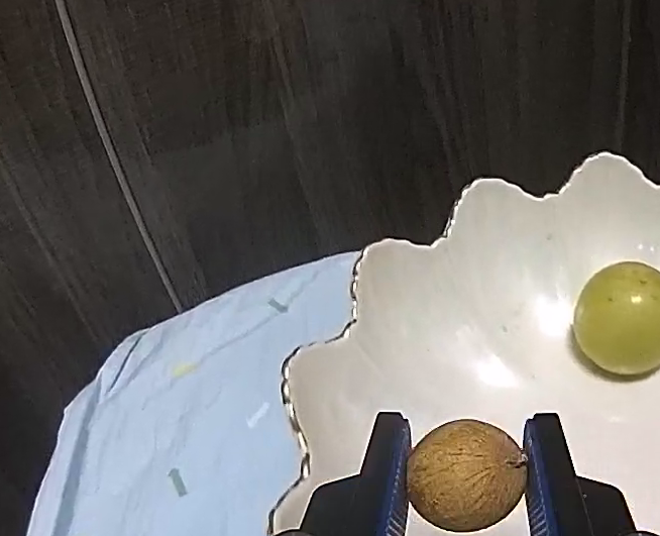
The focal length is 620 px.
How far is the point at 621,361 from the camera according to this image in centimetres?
23.5

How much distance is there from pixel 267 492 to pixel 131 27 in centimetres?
23.6

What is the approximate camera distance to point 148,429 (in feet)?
0.93

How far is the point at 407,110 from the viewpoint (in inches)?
16.43

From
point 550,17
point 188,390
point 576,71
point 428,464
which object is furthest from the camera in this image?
point 576,71

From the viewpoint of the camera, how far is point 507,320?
262 millimetres

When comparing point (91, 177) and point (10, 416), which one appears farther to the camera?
point (10, 416)

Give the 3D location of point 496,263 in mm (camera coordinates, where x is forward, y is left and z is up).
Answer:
(263, -72, 2)

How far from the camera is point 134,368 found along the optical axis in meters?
0.32

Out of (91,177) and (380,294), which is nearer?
(380,294)

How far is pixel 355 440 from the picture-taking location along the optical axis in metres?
0.21

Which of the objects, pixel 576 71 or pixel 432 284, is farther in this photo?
pixel 576 71

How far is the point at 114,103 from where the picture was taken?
0.32 meters

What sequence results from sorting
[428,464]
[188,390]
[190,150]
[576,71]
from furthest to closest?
[576,71], [190,150], [188,390], [428,464]

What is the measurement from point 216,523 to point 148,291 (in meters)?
0.18

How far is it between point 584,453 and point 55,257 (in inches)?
11.78

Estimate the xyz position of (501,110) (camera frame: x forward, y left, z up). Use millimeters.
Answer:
(459, -130, 124)

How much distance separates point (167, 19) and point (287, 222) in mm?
160

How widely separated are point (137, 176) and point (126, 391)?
0.396 ft

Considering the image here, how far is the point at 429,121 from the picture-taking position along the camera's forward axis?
0.43m

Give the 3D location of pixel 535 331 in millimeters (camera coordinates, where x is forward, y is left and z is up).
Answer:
(262, -90, -28)

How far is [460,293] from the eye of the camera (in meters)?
0.26

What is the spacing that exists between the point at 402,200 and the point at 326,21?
0.15 metres
